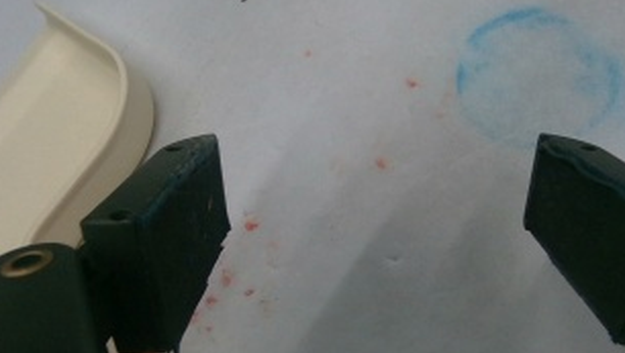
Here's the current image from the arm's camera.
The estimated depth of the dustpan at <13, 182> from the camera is 18.8cm.
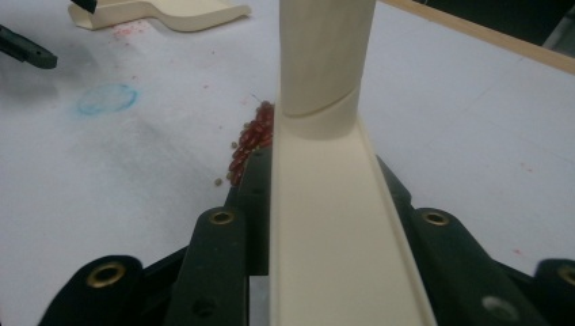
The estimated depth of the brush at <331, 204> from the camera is 7.9cm.
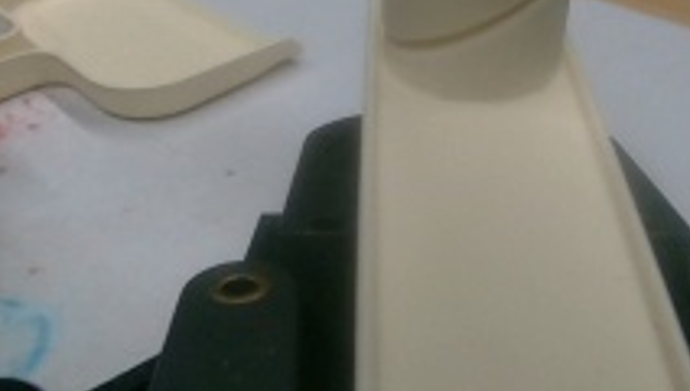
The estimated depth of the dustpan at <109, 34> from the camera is 40.3cm.
